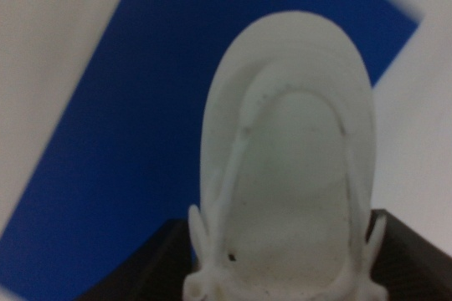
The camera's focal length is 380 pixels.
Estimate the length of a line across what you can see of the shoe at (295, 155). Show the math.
True span: about 7.8 cm
Endpoints: (200, 155), (375, 155)
Span in the image = 375 - 200 = 175 px
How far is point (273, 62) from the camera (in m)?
0.144
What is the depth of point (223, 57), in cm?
15.5
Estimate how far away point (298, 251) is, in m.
0.130
